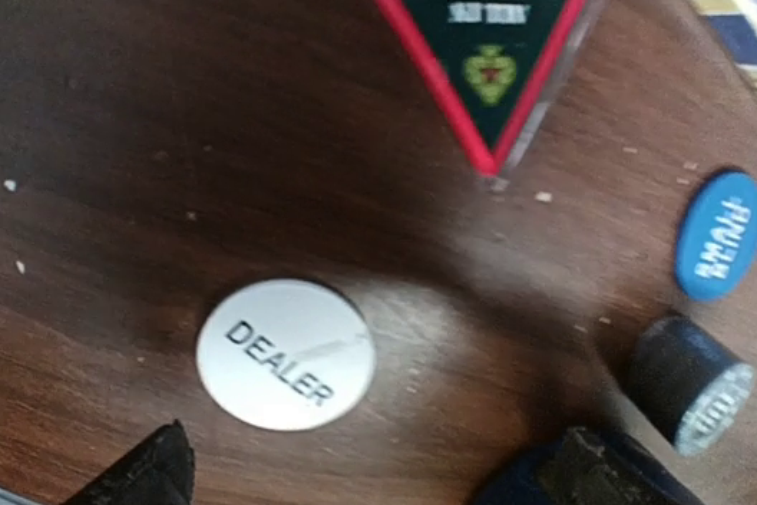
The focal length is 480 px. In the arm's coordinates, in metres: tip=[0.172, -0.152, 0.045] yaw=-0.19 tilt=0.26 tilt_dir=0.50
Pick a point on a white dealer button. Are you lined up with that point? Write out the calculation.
White dealer button: pixel (284, 349)
Going straight down, the gripper lands at: (346, 368)
Offset right in the image ≈ -0.016 m
Offset up in the image ≈ 0.008 m
Image right, in the arm's axes = (cos(yaw), sin(yaw)) = (cos(-0.19), sin(-0.19)) = (0.982, -0.189)
Image up, in the arm's axes = (-sin(yaw), cos(yaw)) = (0.189, 0.982)
Move = offset right × image right + offset up × image up = -0.016 × (0.982, -0.189) + 0.008 × (0.189, 0.982) = (-0.014, 0.011) m
Target = tip + move = (0.172, -0.152) + (-0.014, 0.011) = (0.158, -0.141) m
Length of the move = √((-0.014)² + 0.011²) = 0.018 m
Lined up (within 0.02 m)? 0.018 < 0.02, so yes
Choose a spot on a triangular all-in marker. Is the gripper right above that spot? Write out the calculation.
Triangular all-in marker: pixel (491, 22)
Going straight down, the gripper lands at: (346, 368)
Offset right in the image ≈ 0.035 m
Offset up in the image ≈ 0.091 m
Image right, in the arm's axes = (cos(yaw), sin(yaw)) = (cos(-0.19), sin(-0.19)) = (0.982, -0.189)
Image up, in the arm's axes = (-sin(yaw), cos(yaw)) = (0.189, 0.982)
Move = offset right × image right + offset up × image up = 0.035 × (0.982, -0.189) + 0.091 × (0.189, 0.982) = (0.052, 0.083) m
Target = tip + move = (0.172, -0.152) + (0.052, 0.083) = (0.224, -0.069) m
Length of the move = √(0.052² + 0.083²) = 0.098 m
Lined up (within 0.02 m)? 0.098 ≥ 0.02, so no
